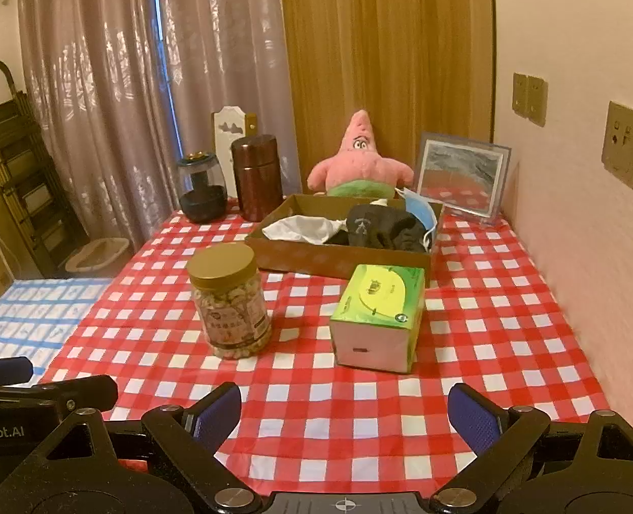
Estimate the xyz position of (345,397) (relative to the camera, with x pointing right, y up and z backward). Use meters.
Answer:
(0.034, -0.168, -0.432)

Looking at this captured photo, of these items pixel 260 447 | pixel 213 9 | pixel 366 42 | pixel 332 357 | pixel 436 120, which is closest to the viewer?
pixel 260 447

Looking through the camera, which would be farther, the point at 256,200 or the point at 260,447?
the point at 256,200

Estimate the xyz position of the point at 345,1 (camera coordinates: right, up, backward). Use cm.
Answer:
(5.5, 61.3, -75.3)

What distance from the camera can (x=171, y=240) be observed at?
2.857 feet

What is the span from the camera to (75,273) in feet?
6.329

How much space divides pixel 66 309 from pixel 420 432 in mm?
1312

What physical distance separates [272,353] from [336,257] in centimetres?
20.5

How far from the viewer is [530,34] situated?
0.544 metres

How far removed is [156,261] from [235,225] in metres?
0.216

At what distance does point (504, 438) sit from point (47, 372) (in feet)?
2.260

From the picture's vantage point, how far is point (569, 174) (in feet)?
1.585

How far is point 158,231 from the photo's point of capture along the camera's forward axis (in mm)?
925

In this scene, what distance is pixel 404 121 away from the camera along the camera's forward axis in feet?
2.932

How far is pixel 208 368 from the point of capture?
503 millimetres

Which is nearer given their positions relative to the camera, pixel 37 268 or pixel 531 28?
pixel 531 28

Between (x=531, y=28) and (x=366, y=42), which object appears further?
(x=366, y=42)

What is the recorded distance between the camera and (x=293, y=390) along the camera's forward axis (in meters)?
0.450

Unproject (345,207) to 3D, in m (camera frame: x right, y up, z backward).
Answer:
(0.062, 0.108, -0.823)

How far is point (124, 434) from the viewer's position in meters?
0.077

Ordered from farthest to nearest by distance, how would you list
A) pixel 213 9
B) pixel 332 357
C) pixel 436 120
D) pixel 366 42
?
pixel 213 9
pixel 436 120
pixel 366 42
pixel 332 357

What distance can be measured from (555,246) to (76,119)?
239.6 cm

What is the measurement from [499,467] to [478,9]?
98.0 centimetres
